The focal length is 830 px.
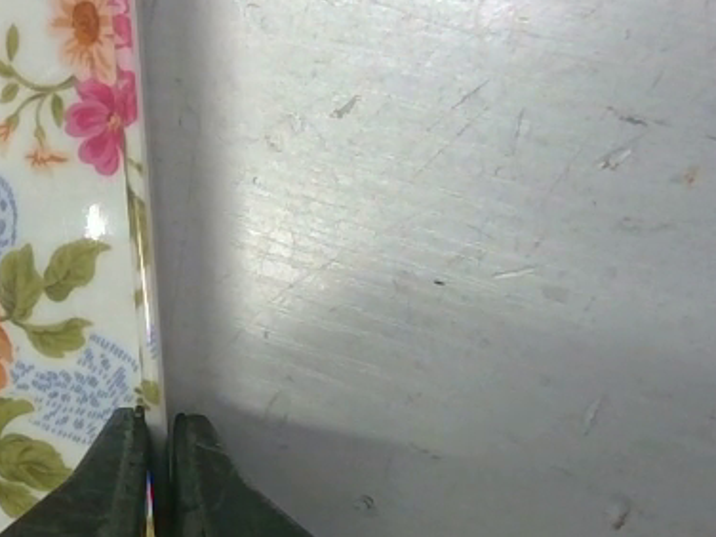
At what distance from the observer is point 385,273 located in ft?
0.426

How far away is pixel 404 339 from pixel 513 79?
4.0 centimetres

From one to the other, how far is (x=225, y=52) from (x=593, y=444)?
0.080m

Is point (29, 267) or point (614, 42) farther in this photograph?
point (29, 267)

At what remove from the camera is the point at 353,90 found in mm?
125

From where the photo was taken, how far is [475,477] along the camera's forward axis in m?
0.133

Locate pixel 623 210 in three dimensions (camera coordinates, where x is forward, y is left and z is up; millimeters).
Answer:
(119, -34, 7)

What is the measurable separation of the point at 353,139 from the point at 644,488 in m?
0.065

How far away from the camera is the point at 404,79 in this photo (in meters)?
0.123

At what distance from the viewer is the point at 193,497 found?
10.1cm

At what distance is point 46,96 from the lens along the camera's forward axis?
5.31 inches

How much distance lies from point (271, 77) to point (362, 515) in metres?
0.073

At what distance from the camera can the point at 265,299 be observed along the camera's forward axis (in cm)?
13.6

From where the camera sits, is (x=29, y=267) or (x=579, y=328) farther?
(x=29, y=267)

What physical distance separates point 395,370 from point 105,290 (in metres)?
0.052

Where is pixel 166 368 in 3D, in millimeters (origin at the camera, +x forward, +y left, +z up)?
(144, 34, -18)

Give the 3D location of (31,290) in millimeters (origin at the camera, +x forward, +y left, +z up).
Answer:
(146, 60, -4)

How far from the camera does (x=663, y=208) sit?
118 mm

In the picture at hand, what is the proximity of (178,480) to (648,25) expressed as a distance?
0.091 m

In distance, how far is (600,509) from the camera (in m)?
0.129
